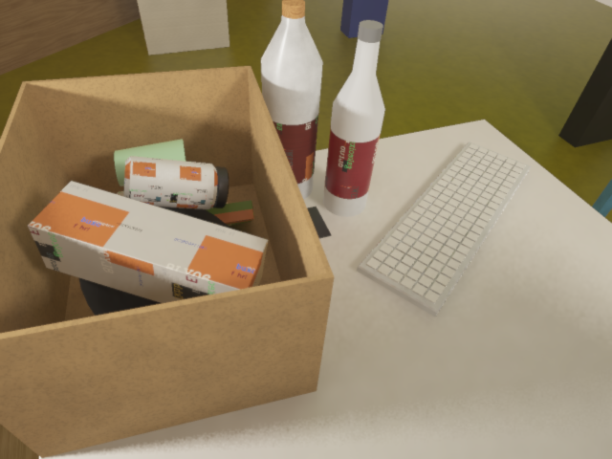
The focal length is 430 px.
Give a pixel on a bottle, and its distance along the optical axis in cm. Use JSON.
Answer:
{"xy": [294, 91], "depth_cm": 60.2}

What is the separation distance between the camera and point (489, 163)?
83.4 centimetres

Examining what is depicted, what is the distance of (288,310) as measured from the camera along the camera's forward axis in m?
0.376

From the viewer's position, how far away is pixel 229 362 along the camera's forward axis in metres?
0.413

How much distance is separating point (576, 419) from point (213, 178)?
52.6 centimetres

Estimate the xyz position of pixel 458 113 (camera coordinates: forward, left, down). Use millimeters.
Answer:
(2667, -947, -722)

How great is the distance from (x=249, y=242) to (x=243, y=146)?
0.316 m

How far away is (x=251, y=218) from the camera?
636 mm

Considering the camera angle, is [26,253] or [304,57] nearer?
[26,253]

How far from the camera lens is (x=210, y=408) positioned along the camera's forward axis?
0.473m

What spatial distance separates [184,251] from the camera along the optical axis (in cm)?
41.9

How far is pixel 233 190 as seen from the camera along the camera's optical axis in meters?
0.760

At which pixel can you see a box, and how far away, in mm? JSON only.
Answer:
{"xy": [143, 247], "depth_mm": 415}

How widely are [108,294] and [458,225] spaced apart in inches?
20.96

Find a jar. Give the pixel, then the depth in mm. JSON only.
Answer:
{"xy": [176, 183], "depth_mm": 532}

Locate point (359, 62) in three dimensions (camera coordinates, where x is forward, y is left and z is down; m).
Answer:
(0.568, -0.070, -0.221)

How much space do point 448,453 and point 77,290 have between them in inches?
20.28

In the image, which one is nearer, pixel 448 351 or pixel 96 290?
pixel 96 290

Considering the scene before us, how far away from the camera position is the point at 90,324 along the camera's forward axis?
31.9cm

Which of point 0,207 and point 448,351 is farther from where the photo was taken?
point 448,351
